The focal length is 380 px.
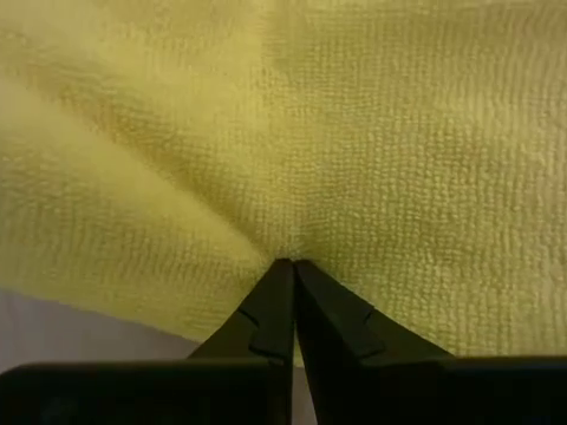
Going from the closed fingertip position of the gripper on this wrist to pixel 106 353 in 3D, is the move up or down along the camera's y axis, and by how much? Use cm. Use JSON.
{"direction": "down", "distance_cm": 2.8}

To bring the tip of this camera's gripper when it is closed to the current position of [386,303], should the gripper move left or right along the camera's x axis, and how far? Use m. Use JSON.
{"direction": "right", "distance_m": 0.021}

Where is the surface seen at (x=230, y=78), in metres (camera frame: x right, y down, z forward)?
(-0.015, -0.038, 0.109)

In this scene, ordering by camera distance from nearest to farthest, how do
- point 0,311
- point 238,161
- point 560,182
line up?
1. point 560,182
2. point 238,161
3. point 0,311

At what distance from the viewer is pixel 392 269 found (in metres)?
0.097

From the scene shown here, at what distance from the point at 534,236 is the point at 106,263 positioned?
0.107 m

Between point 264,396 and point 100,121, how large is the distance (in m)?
0.095

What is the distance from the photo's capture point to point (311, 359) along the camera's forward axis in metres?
0.088

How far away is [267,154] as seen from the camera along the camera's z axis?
10.7 centimetres

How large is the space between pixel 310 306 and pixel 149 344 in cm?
6.3

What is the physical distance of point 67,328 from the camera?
12.9 centimetres

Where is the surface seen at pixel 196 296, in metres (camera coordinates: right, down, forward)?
(-0.025, 0.024, 0.109)

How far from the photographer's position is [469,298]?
0.090 metres

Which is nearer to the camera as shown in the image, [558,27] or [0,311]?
[558,27]

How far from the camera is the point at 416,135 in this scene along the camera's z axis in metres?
0.097

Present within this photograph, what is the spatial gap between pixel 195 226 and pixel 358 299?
5.0 centimetres

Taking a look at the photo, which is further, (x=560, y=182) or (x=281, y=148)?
(x=281, y=148)

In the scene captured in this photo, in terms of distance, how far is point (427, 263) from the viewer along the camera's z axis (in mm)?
95

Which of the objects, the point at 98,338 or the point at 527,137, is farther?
the point at 98,338

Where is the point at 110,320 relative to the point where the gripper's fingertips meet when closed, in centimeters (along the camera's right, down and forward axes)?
(-6.3, 1.8, 1.6)

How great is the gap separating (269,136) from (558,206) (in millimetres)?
70

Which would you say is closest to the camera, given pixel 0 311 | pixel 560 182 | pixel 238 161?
pixel 560 182

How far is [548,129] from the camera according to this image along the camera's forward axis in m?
0.088

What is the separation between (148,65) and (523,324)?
0.372ft

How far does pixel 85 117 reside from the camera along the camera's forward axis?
0.104 m

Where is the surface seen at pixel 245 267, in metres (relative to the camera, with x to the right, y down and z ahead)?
(-0.011, 0.015, 0.107)

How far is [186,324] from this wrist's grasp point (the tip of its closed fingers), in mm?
36
